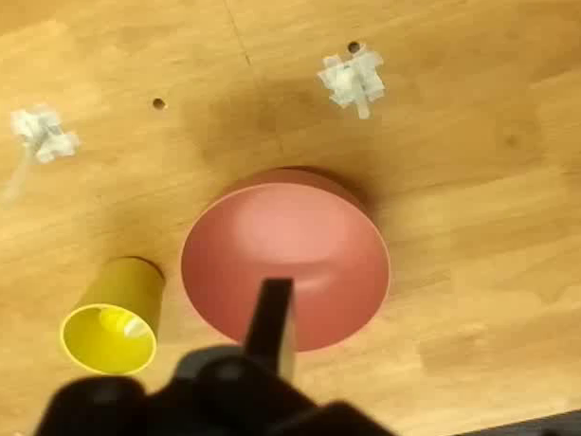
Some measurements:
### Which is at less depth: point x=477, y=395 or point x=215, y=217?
point x=215, y=217

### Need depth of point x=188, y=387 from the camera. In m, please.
0.118 m

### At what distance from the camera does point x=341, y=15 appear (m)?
0.513 m

